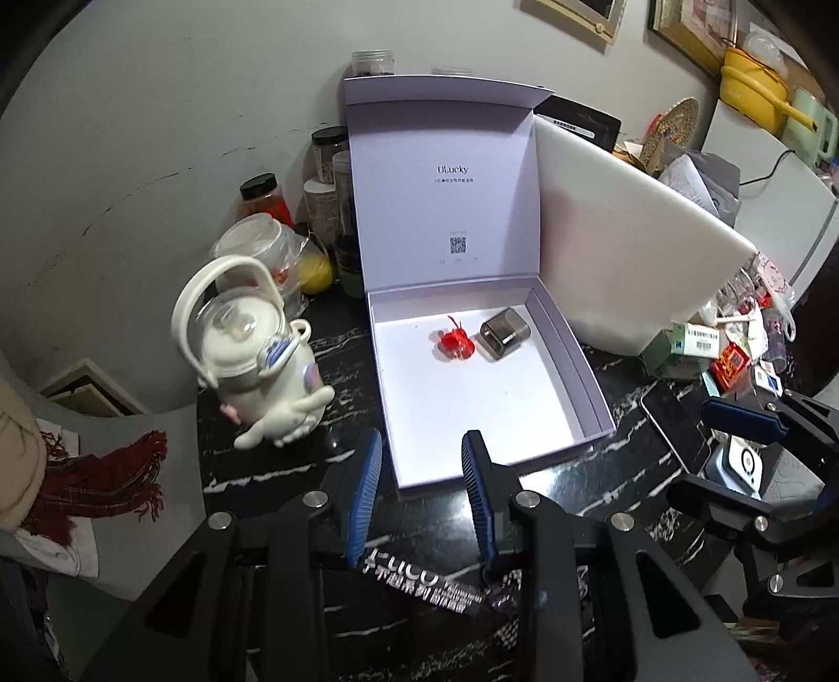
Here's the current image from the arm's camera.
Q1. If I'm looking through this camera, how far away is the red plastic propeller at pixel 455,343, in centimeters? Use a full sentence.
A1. Seen from the camera, the red plastic propeller at pixel 455,343 lies at a depth of 37.3 cm.

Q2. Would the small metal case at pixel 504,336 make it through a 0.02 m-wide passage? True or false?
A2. False.

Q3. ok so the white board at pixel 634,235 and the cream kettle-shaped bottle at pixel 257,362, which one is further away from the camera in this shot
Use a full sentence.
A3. Checking the white board at pixel 634,235 against the cream kettle-shaped bottle at pixel 257,362, the farther from the camera turns out to be the white board.

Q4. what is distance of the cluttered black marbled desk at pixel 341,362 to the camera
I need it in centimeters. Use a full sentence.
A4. From where the picture was taken, the cluttered black marbled desk at pixel 341,362 is about 38.2 cm away.

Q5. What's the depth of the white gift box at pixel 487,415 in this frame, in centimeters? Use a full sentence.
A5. Seen from the camera, the white gift box at pixel 487,415 lies at a depth of 34.4 cm.

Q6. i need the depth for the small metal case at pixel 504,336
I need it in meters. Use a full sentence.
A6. In this image, the depth of the small metal case at pixel 504,336 is roughly 0.363 m.

